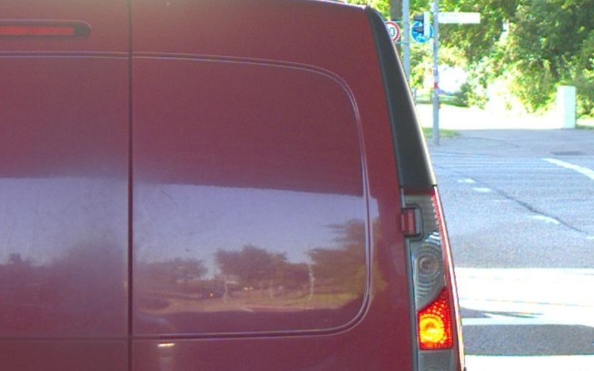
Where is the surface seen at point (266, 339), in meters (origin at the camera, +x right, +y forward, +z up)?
(-0.06, 5.10, -0.30)

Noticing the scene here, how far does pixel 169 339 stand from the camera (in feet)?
16.6

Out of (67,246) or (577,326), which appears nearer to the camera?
(67,246)

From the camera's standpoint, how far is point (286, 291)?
5.11 m

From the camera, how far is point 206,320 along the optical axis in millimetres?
5099

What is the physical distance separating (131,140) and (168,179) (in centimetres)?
11

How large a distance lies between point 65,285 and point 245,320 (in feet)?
1.17

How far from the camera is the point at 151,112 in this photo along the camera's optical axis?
5.11m

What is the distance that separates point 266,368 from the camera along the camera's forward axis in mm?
5100

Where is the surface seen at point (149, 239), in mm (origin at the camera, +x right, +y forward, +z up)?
(-285, 5076, -103)

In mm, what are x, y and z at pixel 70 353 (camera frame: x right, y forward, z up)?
(-435, 5050, -321)

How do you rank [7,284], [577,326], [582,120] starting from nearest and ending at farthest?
[7,284]
[577,326]
[582,120]

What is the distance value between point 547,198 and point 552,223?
15.7 ft

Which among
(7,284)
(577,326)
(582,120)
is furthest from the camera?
(582,120)

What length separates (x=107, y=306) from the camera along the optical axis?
199 inches

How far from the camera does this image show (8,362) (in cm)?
508

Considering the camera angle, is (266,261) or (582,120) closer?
(266,261)

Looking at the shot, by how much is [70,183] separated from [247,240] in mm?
359

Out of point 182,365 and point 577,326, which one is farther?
point 577,326

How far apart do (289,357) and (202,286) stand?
0.23 m

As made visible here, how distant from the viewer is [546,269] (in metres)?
23.1

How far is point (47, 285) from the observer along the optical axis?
5.07 m

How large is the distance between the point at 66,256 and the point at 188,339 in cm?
29
